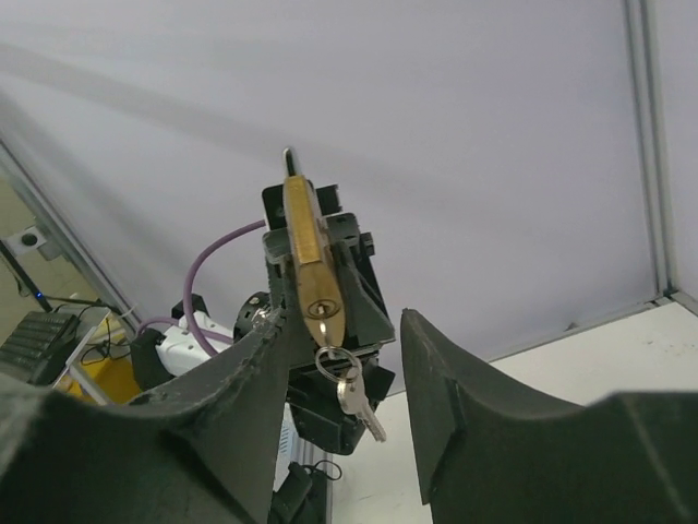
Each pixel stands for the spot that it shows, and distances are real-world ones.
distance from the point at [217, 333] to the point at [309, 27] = 19.1 inches
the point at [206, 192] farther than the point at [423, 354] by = 25.9 inches
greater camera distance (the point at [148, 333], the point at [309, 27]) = the point at [309, 27]
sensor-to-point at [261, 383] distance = 3.8 inches
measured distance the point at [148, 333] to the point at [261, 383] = 16.5 inches
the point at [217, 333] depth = 17.8 inches
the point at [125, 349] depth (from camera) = 33.8 inches
